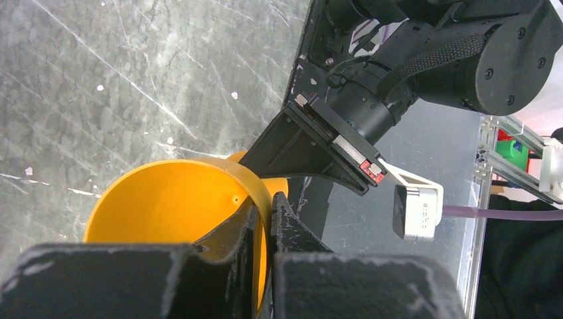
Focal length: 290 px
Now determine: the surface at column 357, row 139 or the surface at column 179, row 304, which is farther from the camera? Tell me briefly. The surface at column 357, row 139 lies farther out.
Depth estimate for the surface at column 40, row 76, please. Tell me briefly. 0.299 m from the camera.
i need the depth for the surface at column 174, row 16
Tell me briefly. Roughly 0.364 m.
